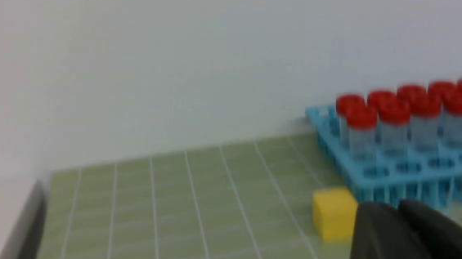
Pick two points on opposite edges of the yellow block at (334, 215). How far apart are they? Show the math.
True span ≈ 5.7 cm
Opposite edges: (334, 187), (334, 242)
Span in the image = 242 - 187 = 55 px
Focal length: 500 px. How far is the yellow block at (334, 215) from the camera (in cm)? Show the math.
Distance = focal length * true span / span in the image = 500 * 5.7 / 55 = 51.8 cm
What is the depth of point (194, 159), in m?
0.746
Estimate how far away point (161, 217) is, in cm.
60.5
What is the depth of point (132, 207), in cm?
63.5
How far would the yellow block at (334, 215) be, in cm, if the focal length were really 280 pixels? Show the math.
Distance = focal length * true span / span in the image = 280 * 5.7 / 55 = 29.0 cm
